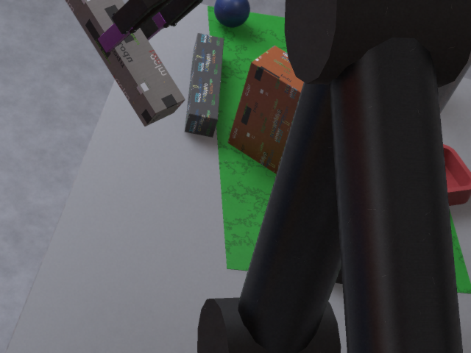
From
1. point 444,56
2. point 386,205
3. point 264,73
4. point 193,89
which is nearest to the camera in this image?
point 386,205

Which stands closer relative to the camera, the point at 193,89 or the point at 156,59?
the point at 156,59

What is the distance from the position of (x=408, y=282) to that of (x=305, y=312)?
0.263 meters

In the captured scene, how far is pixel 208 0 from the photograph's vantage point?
346.1 centimetres

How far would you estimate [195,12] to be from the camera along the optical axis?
1795mm

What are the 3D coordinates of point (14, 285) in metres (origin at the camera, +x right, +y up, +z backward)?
(-0.502, -0.248, -2.460)

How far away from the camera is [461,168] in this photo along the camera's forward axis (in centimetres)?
160.9

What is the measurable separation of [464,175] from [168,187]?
1.470 ft

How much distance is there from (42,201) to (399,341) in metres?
2.009

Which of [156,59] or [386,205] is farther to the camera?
[156,59]

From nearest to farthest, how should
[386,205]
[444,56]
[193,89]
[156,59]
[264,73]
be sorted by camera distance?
1. [386,205]
2. [444,56]
3. [156,59]
4. [264,73]
5. [193,89]

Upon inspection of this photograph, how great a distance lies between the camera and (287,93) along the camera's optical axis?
4.800 ft

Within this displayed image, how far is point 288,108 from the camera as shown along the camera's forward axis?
147.5 cm

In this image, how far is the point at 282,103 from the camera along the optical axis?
1477mm

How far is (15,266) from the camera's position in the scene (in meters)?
2.501

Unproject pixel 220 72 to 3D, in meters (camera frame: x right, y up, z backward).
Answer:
(-0.023, 0.157, -1.631)

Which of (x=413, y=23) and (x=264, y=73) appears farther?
(x=264, y=73)

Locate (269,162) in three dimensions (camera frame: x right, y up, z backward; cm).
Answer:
(4.9, 1.9, -154.4)

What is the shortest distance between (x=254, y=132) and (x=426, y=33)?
2.394 feet

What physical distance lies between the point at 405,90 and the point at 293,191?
0.565ft

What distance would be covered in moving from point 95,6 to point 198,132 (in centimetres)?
40.6

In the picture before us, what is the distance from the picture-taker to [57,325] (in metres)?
1.272

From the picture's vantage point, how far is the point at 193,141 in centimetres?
156.0
